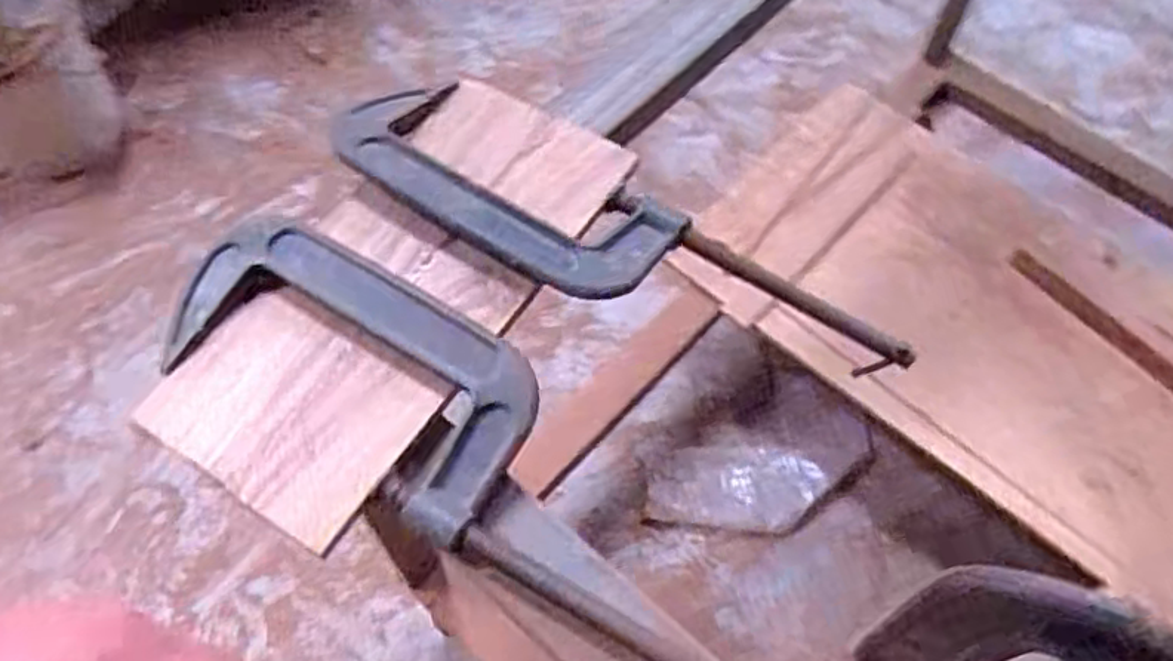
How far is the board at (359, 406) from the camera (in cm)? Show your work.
Opposite edges: (532, 105), (225, 487)
Real size ≈ 31.6 cm
Size in the image = √((532 − 225)² + (487 − 105)²) = 490 px
Focal length ≈ 890 px
Distance = focal length × real size ÷ size in the image = 890 × 31.6 ÷ 490 = 57.4 cm
